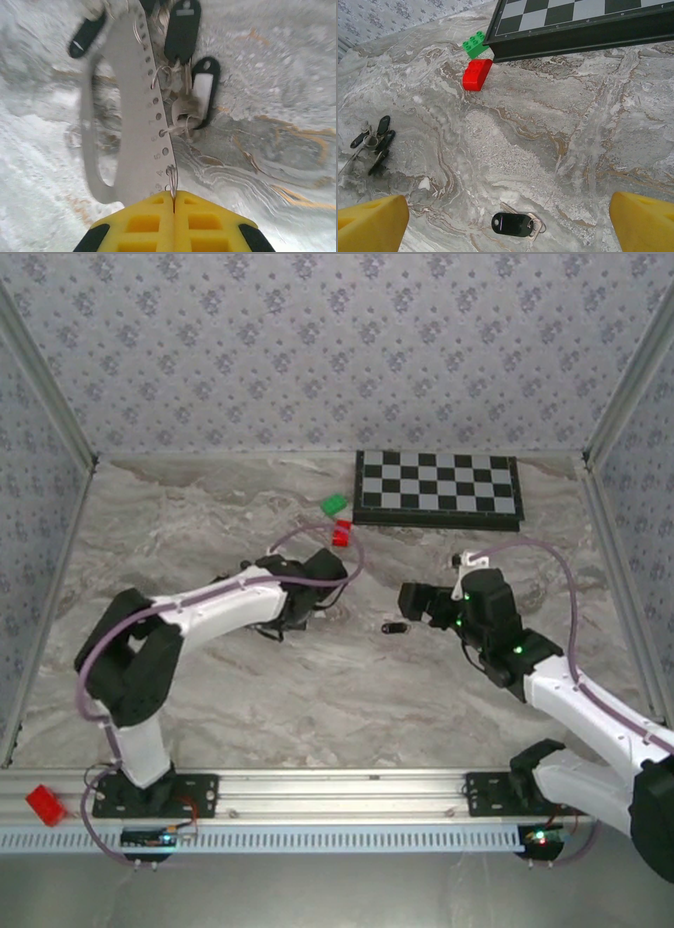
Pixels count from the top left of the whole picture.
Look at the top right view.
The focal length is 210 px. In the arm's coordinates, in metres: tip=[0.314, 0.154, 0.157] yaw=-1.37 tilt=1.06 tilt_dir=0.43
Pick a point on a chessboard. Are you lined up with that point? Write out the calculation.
Chessboard: pixel (574, 21)
Where the gripper would land if it went straight down: (563, 232)
Error right in the picture ~ 0.065 m
Error up in the picture ~ 0.247 m
Picture right, in the arm's axes = (cos(yaw), sin(yaw)) = (cos(-1.37), sin(-1.37)) = (0.199, -0.980)
Picture up, in the arm's axes = (-sin(yaw), cos(yaw)) = (0.980, 0.199)
Move = error right * picture right + error up * picture up = 0.065 * (0.199, -0.980) + 0.247 * (0.980, 0.199) = (0.255, -0.015) m
Goal = tip + move = (0.314, 0.154) + (0.255, -0.015) = (0.569, 0.139) m
Distance to move = sqrt(0.255**2 + (-0.015)**2) = 0.255 m
Lined up (within 0.02 m)? 0.255 >= 0.02, so no
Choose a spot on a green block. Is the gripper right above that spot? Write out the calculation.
Green block: pixel (475, 44)
Where the gripper would land if it went straight down: (563, 232)
Error right in the picture ~ -0.103 m
Error up in the picture ~ 0.311 m
Picture right, in the arm's axes = (cos(yaw), sin(yaw)) = (cos(-1.37), sin(-1.37)) = (0.199, -0.980)
Picture up, in the arm's axes = (-sin(yaw), cos(yaw)) = (0.980, 0.199)
Move = error right * picture right + error up * picture up = -0.103 * (0.199, -0.980) + 0.311 * (0.980, 0.199) = (0.284, 0.163) m
Goal = tip + move = (0.314, 0.154) + (0.284, 0.163) = (0.598, 0.317) m
Distance to move = sqrt(0.284**2 + 0.163**2) = 0.327 m
Lined up (within 0.02 m)? 0.327 >= 0.02, so no
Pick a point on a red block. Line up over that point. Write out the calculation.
Red block: pixel (476, 74)
Where the gripper would land if it went straight down: (563, 232)
Error right in the picture ~ -0.097 m
Error up in the picture ~ 0.232 m
Picture right, in the arm's axes = (cos(yaw), sin(yaw)) = (cos(-1.37), sin(-1.37)) = (0.199, -0.980)
Picture up, in the arm's axes = (-sin(yaw), cos(yaw)) = (0.980, 0.199)
Move = error right * picture right + error up * picture up = -0.097 * (0.199, -0.980) + 0.232 * (0.980, 0.199) = (0.208, 0.141) m
Goal = tip + move = (0.314, 0.154) + (0.208, 0.141) = (0.522, 0.295) m
Distance to move = sqrt(0.208**2 + 0.141**2) = 0.251 m
Lined up before moving (within 0.02 m)? 0.251 >= 0.02, so no
